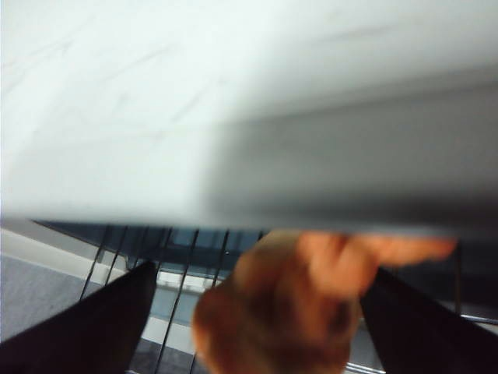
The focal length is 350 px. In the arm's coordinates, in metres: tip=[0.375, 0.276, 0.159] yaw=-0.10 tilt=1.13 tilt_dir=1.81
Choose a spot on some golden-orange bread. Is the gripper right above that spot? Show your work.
Golden-orange bread: at (280, 311)
Where the gripper would land: (258, 270)
Error right in the picture ≈ 0.013 m
Error up in the picture ≈ -0.018 m
Picture right, in the arm's axes = (cos(yaw), sin(yaw)) = (cos(-0.10), sin(-0.10)) = (0.995, -0.100)
Picture up, in the arm's axes = (-sin(yaw), cos(yaw)) = (0.100, 0.995)
Move = error right · picture right + error up · picture up = 0.013 · (0.995, -0.100) + (-0.018) · (0.100, 0.995) = (0.011, -0.019) m
Goal = tip + move = (0.375, 0.276) + (0.011, -0.019) = (0.386, 0.257) m
Length of the move = √(0.011² + (-0.019)²) = 0.022 m
Lined up (within 0.02 m)? 0.022 ≥ 0.02, so no
